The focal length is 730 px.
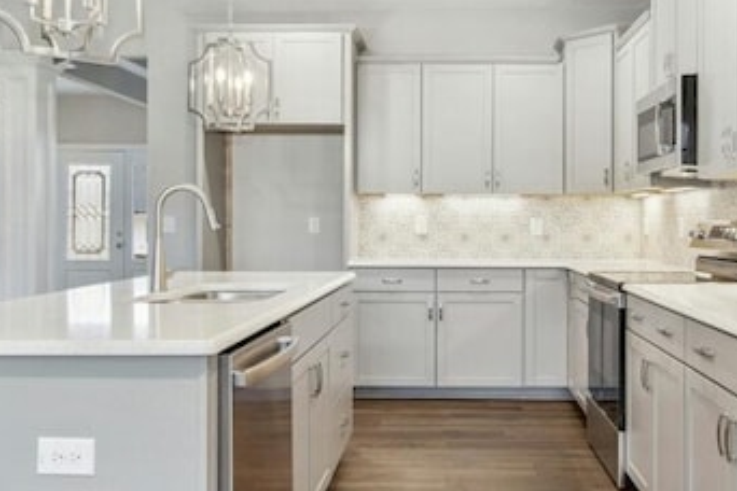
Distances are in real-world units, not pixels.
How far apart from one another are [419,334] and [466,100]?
1595mm

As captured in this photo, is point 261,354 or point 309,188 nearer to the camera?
point 261,354

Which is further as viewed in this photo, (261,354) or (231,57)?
(231,57)

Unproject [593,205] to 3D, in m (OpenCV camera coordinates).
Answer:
(1.61, -0.28, 5.02)

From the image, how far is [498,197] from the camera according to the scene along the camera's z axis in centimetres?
507

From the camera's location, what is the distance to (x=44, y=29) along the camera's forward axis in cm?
225

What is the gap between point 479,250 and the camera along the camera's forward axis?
513 centimetres

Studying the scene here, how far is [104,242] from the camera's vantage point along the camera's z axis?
8.50 m

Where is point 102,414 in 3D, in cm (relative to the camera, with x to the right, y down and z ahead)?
(-58, 37, 169)

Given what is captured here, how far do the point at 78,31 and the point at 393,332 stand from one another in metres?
2.85

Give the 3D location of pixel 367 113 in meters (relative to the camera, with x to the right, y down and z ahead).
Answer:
(0.01, -0.90, 4.91)

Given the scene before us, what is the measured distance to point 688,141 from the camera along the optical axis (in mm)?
2980

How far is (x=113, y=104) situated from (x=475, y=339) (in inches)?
228

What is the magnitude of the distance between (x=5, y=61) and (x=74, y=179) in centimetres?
245

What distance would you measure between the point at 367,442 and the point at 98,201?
229 inches

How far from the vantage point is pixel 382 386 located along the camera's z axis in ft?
15.5

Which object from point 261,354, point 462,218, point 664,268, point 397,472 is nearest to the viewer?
point 261,354

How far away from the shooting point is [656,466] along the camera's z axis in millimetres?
2578

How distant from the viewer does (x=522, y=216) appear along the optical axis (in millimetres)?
5093

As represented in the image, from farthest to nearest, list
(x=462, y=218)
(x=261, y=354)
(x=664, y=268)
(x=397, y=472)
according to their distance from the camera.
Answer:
(x=462, y=218)
(x=664, y=268)
(x=397, y=472)
(x=261, y=354)

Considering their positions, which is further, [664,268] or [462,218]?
[462,218]

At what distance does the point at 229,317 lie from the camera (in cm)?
198

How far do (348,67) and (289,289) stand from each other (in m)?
2.35
